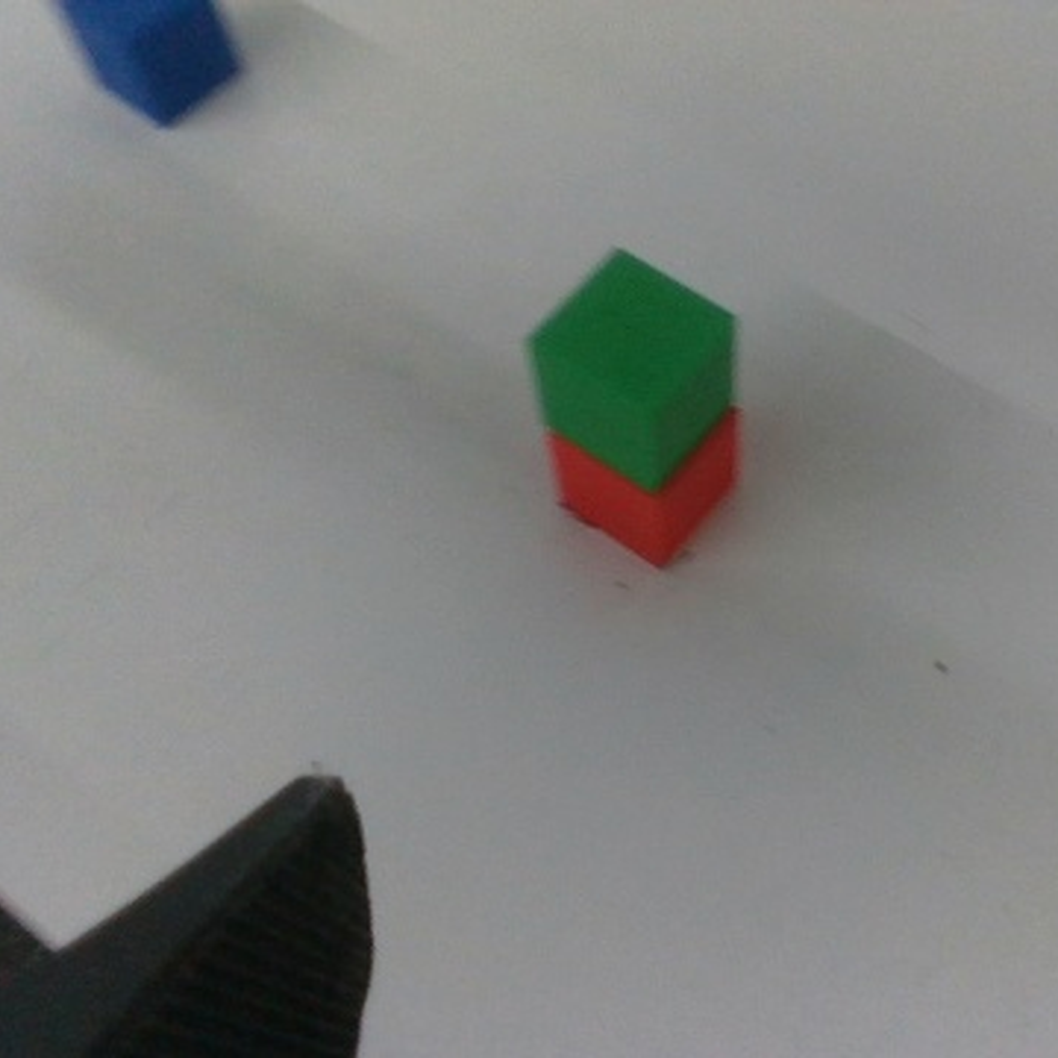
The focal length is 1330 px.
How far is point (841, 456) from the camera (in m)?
0.529
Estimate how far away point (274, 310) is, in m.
0.561
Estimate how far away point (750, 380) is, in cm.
54.6
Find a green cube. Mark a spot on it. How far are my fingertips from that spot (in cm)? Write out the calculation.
Where the fingertips would meet: at (771, 880), depth ~ 11.9 cm
Green cube: at (633, 348), depth ~ 42.8 cm
Ahead = object depth - fingertip depth = 42.8 - 11.9 = 30.9 cm
Right of the fingertips ~ -2.7 cm
Down from the fingertips ~ -8.9 cm
Distance = sqrt(ahead**2 + right**2 + down**2) = sqrt(30.9**2 + (-2.7)**2 + (-8.9)**2) = 32.3 cm
